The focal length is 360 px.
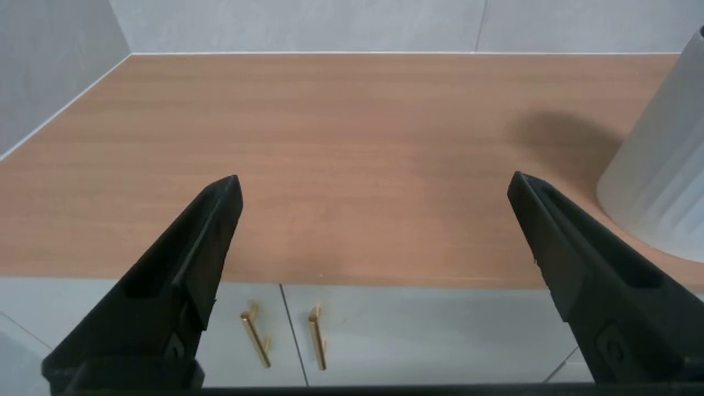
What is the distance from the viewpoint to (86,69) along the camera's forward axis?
0.689m

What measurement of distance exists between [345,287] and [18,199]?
45.6 cm

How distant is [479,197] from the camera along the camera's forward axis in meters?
0.467

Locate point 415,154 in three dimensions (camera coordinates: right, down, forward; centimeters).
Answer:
(9.5, -6.9, 53.4)

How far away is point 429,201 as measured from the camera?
462mm

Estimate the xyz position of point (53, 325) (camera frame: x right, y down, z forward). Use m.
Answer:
(-0.398, 0.167, 0.469)

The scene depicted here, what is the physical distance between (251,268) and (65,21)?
624 mm

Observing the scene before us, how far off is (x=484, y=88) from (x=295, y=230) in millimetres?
488

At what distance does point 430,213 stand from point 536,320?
7.43 inches

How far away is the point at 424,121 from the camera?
601mm

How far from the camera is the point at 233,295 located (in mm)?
397

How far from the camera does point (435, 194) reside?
47.2 centimetres

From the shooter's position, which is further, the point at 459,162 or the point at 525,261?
the point at 459,162

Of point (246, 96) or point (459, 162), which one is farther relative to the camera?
point (246, 96)

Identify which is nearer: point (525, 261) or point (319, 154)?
point (525, 261)

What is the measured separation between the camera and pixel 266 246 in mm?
408

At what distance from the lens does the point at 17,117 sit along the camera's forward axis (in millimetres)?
558
